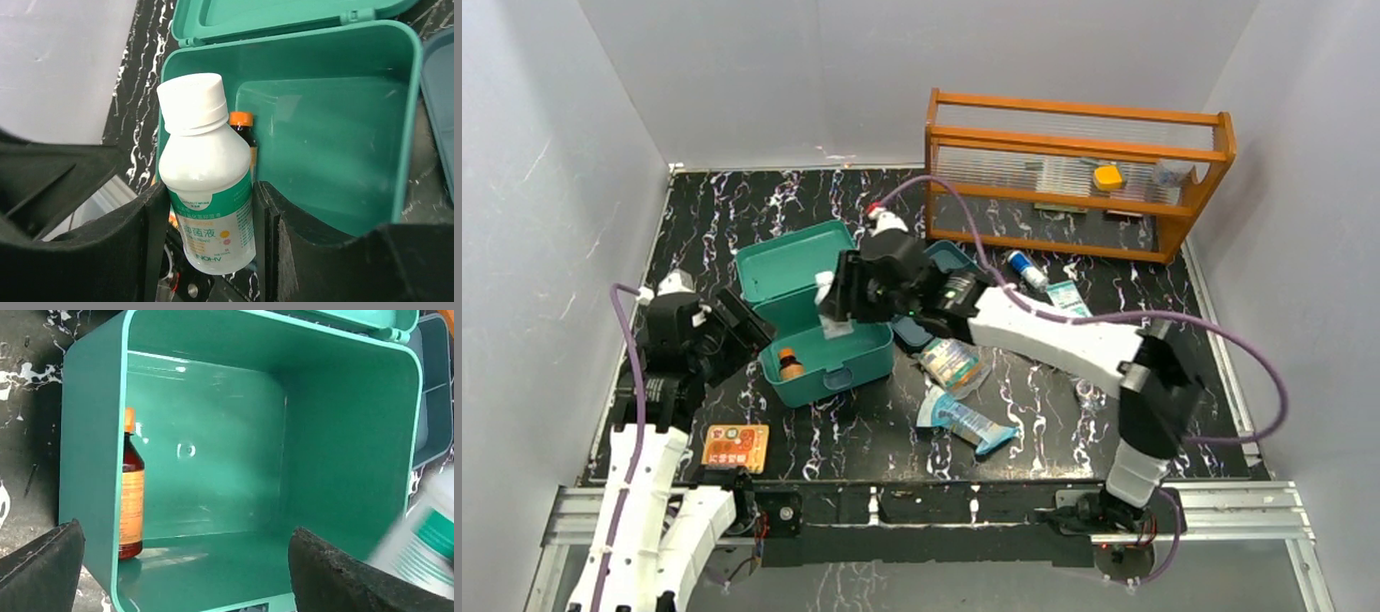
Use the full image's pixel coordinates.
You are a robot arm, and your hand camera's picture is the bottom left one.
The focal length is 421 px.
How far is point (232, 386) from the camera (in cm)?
35.1
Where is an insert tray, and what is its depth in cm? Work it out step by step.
Pixel: (432, 403)
Opposite edges: (428, 315), (434, 459)
Size in pixels = sqrt((434 - 428)**2 + (459 - 315)**2) = 144 px
True size ~ 15.7 cm
Distance = focal length * true size / size in pixels = 421 * 15.7 / 144 = 45.9 cm
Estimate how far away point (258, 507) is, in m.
0.38
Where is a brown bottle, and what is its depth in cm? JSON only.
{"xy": [130, 490], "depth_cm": 27.0}
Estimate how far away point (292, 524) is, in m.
0.38
